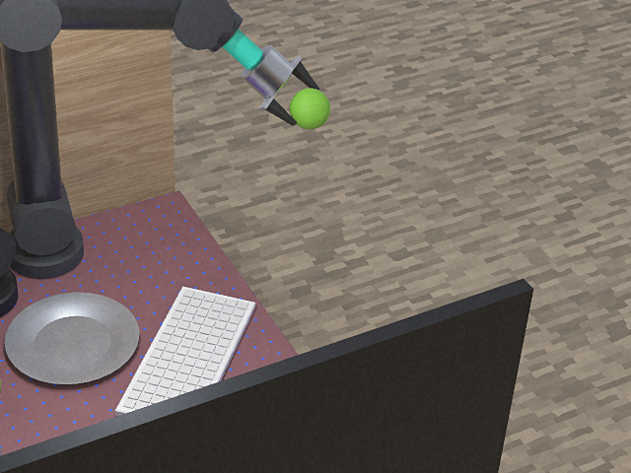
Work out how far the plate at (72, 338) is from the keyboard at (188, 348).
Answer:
Approximately 0.19 m.
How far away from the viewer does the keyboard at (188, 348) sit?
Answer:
Approximately 2.17 m.
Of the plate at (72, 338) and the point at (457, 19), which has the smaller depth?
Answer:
The plate at (72, 338).
